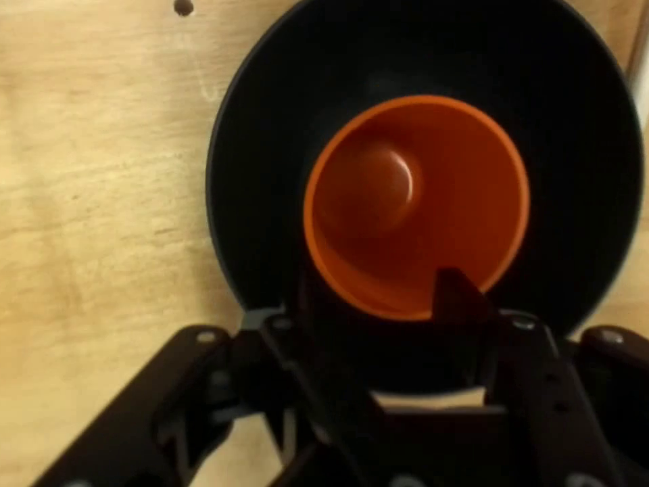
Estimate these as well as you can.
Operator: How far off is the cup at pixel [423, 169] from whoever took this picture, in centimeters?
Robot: 24.7 cm
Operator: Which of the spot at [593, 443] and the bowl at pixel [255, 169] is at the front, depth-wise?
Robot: the spot at [593, 443]
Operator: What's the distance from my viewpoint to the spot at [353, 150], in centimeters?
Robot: 25.2 cm
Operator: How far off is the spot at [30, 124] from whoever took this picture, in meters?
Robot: 0.241 m
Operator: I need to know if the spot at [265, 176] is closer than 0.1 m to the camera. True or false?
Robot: false
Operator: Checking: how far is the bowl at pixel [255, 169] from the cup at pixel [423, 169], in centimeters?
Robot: 8.3 cm
